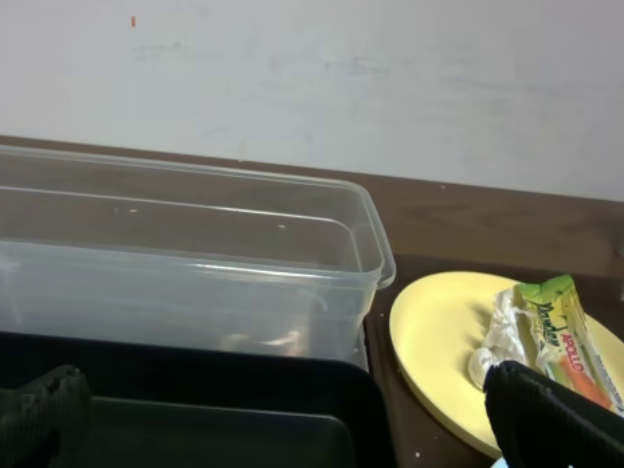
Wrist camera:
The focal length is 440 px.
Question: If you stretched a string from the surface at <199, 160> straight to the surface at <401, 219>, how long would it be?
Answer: 0.278 metres

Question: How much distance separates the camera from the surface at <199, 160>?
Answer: 0.583 metres

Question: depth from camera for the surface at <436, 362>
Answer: 0.327 metres

